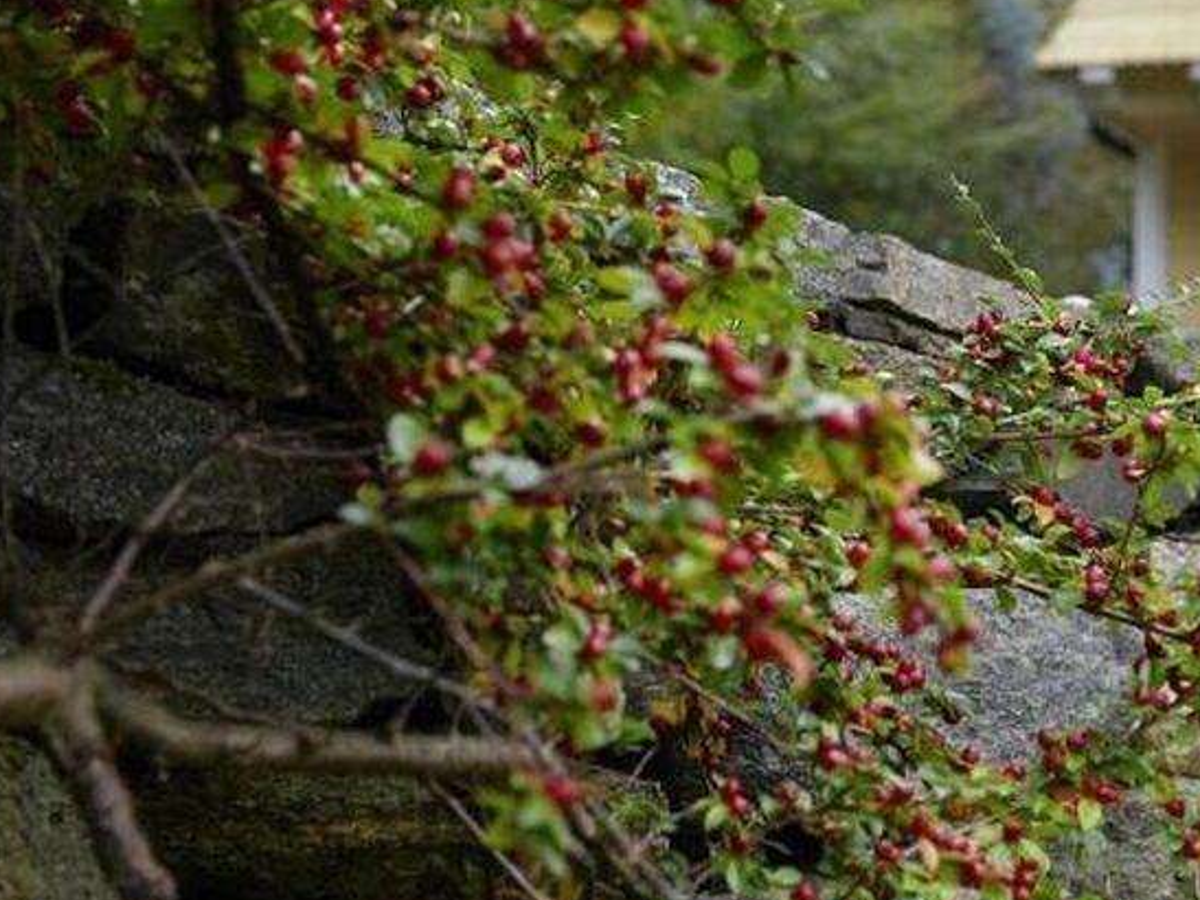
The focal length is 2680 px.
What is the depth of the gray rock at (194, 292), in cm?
173.7
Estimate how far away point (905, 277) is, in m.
2.646
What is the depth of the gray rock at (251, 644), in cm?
170.9
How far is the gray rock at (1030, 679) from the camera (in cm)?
224.4
